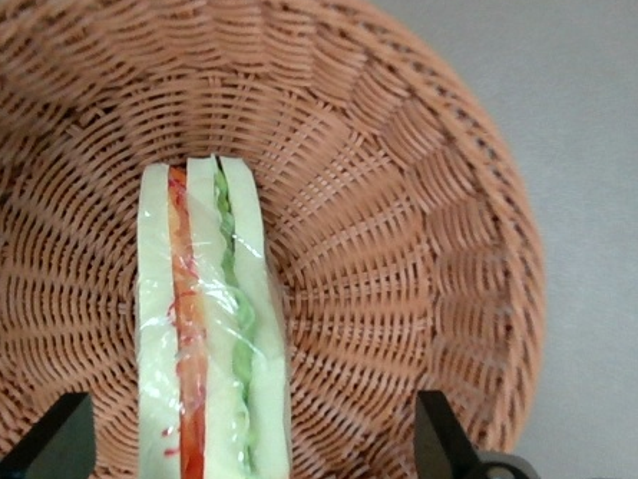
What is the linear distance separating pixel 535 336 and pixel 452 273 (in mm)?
46

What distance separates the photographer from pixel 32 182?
26.5cm

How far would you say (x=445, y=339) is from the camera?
26.7 cm

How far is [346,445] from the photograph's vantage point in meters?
0.284

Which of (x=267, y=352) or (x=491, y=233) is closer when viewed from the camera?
(x=267, y=352)

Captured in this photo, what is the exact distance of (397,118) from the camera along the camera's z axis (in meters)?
0.234

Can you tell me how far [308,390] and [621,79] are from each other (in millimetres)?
212

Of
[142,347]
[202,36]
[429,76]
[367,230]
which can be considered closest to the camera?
[142,347]

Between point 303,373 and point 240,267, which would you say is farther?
point 303,373

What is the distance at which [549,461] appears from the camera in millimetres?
297

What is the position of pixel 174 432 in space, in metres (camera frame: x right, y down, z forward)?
(-0.044, 0.059, 0.172)

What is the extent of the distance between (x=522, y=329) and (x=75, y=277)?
0.680ft

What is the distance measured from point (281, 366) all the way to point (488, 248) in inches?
4.00

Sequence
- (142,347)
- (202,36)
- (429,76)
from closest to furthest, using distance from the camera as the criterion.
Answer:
1. (142,347)
2. (429,76)
3. (202,36)

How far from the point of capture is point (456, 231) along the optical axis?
0.246 metres

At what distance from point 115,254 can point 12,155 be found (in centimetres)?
6.6

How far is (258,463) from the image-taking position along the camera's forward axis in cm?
17.2

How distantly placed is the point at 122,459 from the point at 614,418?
25.5 centimetres

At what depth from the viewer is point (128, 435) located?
0.933 ft

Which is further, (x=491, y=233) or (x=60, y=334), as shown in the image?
(x=60, y=334)

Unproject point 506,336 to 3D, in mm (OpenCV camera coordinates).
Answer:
(78, 40, 232)

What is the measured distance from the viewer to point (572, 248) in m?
0.275

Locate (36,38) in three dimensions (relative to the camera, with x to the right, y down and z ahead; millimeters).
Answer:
(-113, -81, 220)
